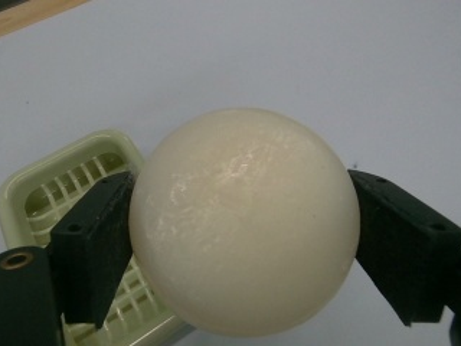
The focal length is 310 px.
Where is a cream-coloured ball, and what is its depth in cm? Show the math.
Position in the image: (244, 218)
Edges: (163, 140), (325, 303)
Span in pixels = sqrt((325 - 163)**2 + (303 - 140)**2) = 230 px
True span ~ 6.0 cm
Distance = focal length * true span / span in pixels = 310 * 6.0 / 230 = 8.1 cm
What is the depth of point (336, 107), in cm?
23.3
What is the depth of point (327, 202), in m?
0.08
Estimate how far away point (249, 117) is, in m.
0.09
